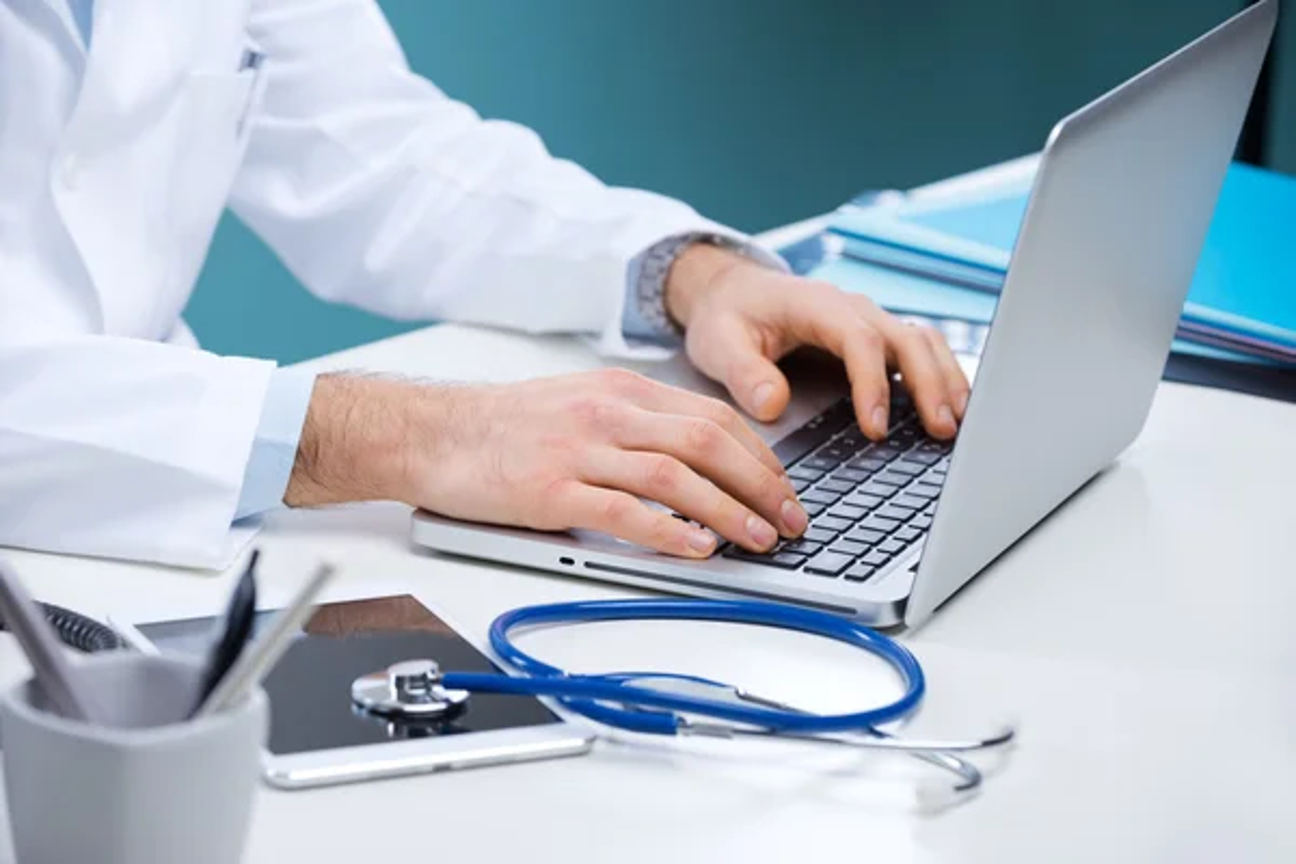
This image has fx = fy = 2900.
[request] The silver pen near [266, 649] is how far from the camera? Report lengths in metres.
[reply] 1.17 meters
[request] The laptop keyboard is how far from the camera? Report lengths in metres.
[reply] 1.74 meters
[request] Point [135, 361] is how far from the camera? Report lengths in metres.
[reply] 1.69 meters
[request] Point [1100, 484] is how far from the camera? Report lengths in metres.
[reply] 1.85 meters
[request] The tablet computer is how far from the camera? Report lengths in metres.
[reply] 1.40 meters
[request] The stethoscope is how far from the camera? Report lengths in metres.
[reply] 1.45 meters
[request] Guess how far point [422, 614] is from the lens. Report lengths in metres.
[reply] 1.54 meters
